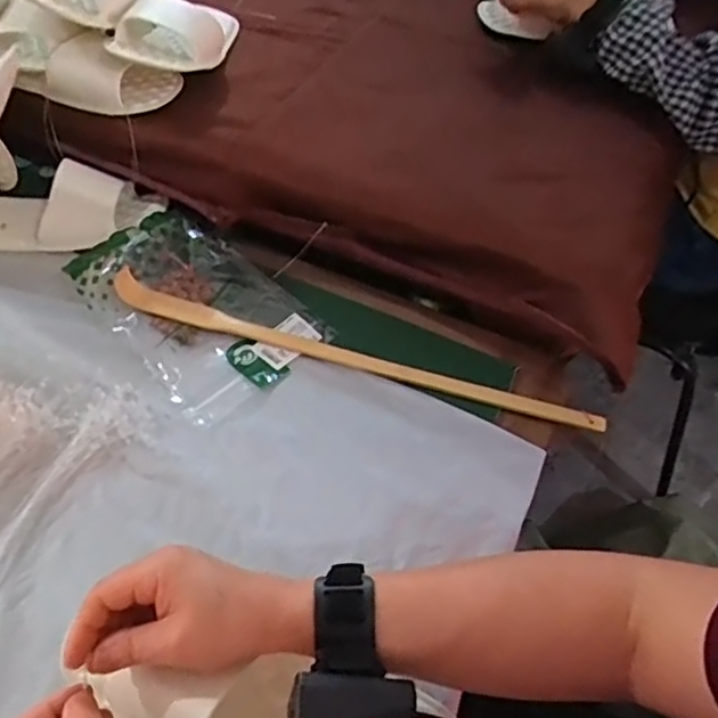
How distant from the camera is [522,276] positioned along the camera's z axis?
0.577 m

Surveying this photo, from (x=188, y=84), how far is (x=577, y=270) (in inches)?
18.00

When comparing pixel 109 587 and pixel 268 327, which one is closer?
pixel 109 587

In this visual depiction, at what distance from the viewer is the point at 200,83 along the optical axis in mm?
722

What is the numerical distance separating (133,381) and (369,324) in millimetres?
231

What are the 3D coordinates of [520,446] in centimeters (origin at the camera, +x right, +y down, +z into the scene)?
(14.1, 7.6, 58.1)

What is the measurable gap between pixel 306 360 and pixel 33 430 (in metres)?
0.240

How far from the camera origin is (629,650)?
0.371 metres

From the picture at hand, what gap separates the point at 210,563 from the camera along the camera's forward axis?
394 mm

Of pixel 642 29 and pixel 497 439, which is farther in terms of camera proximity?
pixel 642 29

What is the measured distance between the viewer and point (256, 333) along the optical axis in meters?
0.638

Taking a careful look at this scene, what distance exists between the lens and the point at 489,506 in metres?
0.548

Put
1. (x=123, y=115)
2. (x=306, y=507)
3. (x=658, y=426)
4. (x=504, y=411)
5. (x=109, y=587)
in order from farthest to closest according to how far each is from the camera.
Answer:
(x=658, y=426), (x=123, y=115), (x=504, y=411), (x=306, y=507), (x=109, y=587)

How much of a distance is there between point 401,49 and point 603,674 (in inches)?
27.71

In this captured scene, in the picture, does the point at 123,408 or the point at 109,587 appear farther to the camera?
the point at 123,408

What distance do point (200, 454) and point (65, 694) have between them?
8.52 inches

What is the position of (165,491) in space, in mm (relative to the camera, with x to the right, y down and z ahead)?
(-158, 109, 542)

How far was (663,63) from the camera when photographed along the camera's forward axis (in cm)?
69.5

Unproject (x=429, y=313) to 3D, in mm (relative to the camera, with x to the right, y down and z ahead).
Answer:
(72, -46, 678)

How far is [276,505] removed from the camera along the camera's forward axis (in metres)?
0.540

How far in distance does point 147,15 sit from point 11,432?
0.464m

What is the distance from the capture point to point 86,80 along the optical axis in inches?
26.79

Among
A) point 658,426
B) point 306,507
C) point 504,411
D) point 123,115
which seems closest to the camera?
point 306,507
